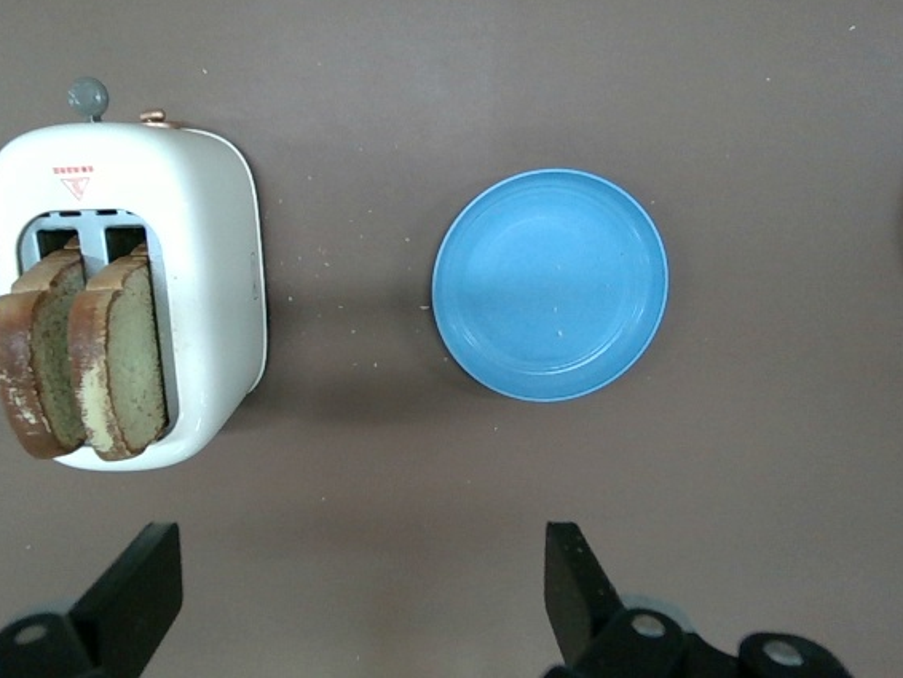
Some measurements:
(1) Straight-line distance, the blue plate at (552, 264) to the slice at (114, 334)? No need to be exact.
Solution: approx. 352 mm
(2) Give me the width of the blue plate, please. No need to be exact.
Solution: approx. 198 mm
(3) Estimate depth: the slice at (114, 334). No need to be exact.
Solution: approx. 326 mm
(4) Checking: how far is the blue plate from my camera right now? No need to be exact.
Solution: approx. 532 mm
